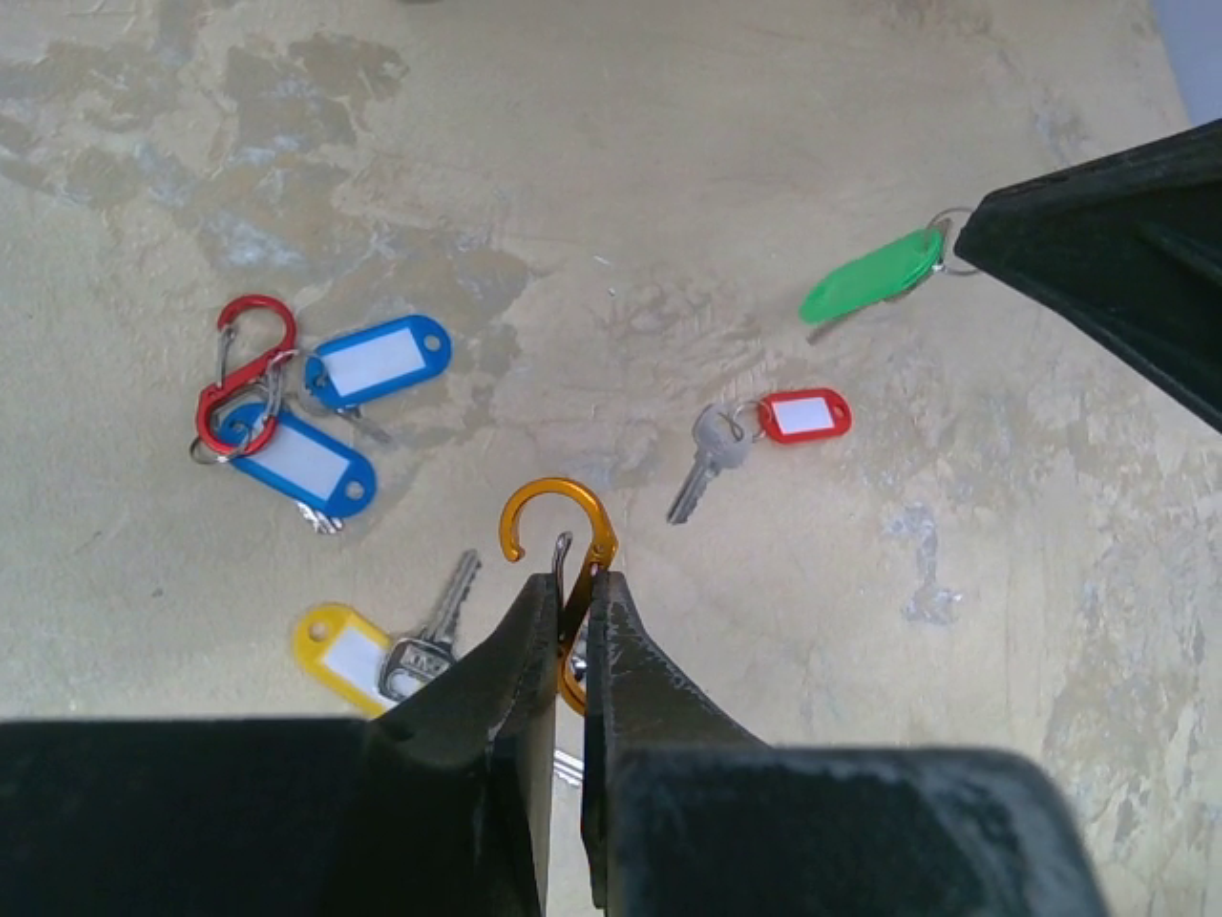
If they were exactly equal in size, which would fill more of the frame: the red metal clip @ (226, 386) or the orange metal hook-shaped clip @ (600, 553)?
the orange metal hook-shaped clip
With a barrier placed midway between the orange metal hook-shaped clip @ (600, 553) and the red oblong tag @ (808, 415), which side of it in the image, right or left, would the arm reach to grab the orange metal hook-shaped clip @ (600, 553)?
left
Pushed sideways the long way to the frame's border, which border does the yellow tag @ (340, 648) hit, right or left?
right
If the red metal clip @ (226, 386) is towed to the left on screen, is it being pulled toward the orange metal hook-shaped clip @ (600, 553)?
no
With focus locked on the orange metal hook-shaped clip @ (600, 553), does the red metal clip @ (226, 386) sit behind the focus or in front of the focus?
behind the focus
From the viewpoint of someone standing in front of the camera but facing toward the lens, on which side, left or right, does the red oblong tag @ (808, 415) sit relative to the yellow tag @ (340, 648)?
left
